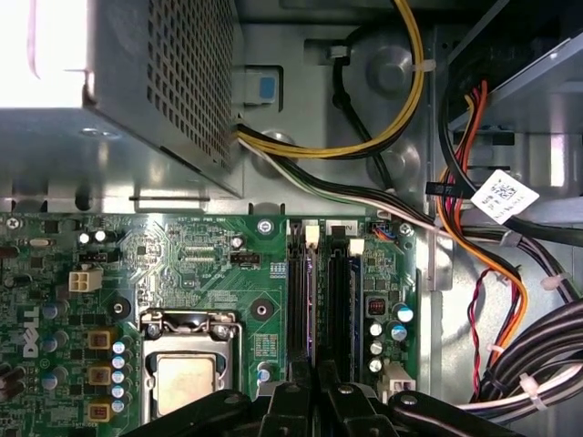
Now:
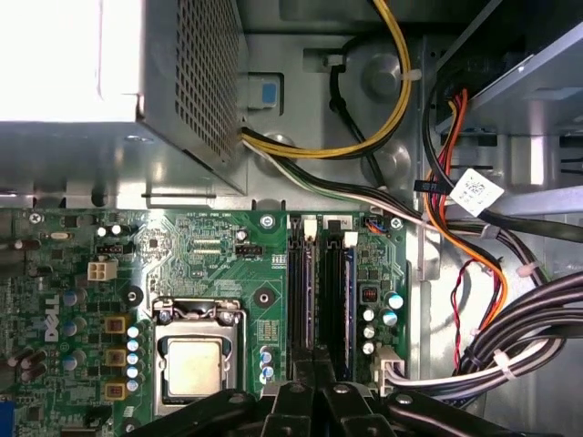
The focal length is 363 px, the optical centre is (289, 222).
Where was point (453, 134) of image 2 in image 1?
[470, 131]
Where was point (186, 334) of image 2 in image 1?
[176, 350]
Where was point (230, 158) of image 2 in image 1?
[224, 158]
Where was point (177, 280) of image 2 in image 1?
[167, 291]
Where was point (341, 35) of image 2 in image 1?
[345, 25]
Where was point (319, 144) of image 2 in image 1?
[321, 142]
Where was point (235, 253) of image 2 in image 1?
[230, 261]
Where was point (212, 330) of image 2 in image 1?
[205, 345]
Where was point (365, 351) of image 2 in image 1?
[372, 369]
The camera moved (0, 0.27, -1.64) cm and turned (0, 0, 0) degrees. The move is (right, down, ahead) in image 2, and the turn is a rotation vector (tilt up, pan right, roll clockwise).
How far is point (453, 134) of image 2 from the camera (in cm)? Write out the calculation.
Match in image 1: (470, 131)
Lens distortion: small
Corrected for the turn = (470, 131) rotated by (0, 0, 0) degrees = (470, 131)
Parallax in x = 470 - 453 = 17 px
Pixels from centre = 470 - 289 = 181 px
Depth = (focal length * move right - pixels from centre * move ahead) / parallax = (363 * 0 - 181 * (-1.64)) / 17 = (0 - (-296.84)) / 17 = 296.84 / 17 = 17.5 cm
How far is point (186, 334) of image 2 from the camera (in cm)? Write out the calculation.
Match in image 1: (176, 350)
Lens distortion: small
Corrected for the turn = (176, 350) rotated by (0, 0, 0) degrees = (176, 350)
Parallax in y = 350 - 334 = 16 px
Pixels from centre = 350 - 222 = 128 px
Depth = (focal length * move down - pixels from centre * move ahead) / parallax = (363 * 0.27 - 128 * (-1.64)) / 16 = (98.01 - (-209.92)) / 16 = 307.93 / 16 = 19.2 cm
